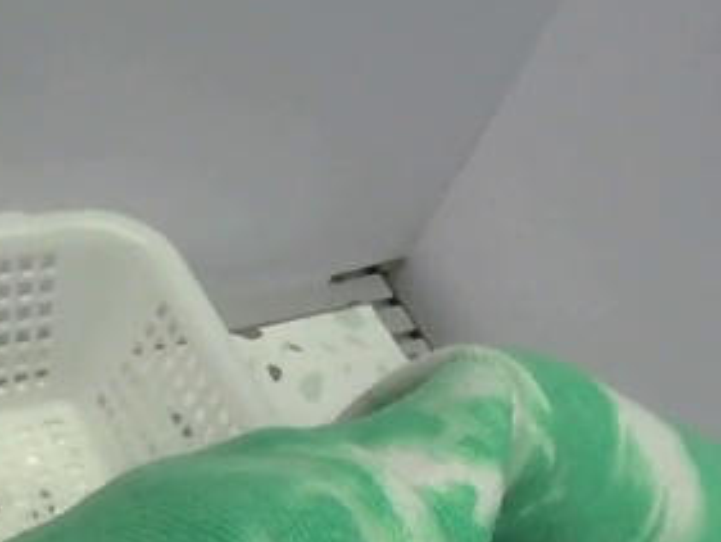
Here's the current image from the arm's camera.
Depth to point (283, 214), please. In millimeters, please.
607
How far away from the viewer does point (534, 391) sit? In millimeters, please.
119
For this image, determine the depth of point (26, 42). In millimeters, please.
424
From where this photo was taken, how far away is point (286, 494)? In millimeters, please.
85
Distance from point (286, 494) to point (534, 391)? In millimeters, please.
44
